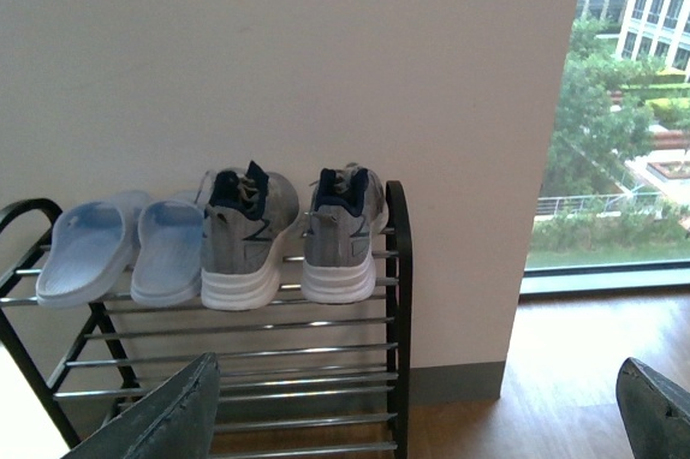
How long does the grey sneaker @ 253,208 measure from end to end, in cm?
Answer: 16.4 cm
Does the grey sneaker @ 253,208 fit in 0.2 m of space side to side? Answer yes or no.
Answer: Yes
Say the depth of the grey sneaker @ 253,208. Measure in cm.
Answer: 51.5 cm
